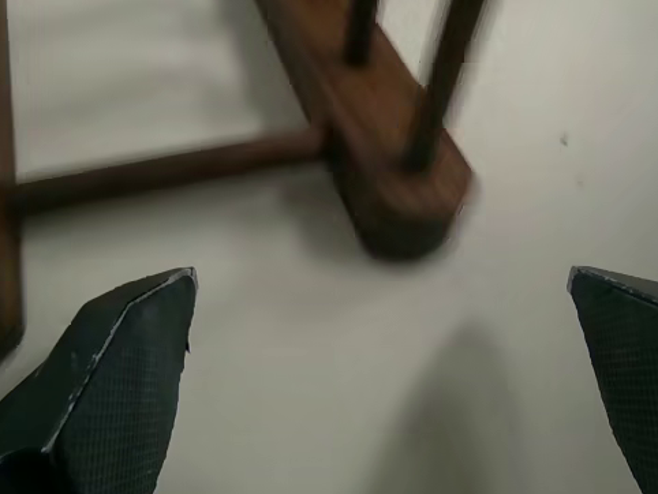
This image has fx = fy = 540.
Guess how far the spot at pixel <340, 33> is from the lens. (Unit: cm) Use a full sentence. Looking through the camera, the spot at pixel <340, 33> is about 15.3 cm away.
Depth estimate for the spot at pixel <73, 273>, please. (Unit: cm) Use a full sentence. From the viewpoint of this photo, the spot at pixel <73, 273> is 11.8 cm away.
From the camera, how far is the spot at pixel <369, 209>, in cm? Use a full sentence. From the viewpoint of this photo, the spot at pixel <369, 209> is 12.4 cm away.
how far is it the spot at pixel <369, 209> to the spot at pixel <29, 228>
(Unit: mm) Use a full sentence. distance from the spot at pixel <369, 209> to the spot at pixel <29, 228> is roughly 79 mm
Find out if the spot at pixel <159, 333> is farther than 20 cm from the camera nope
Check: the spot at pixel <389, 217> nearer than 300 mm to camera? yep
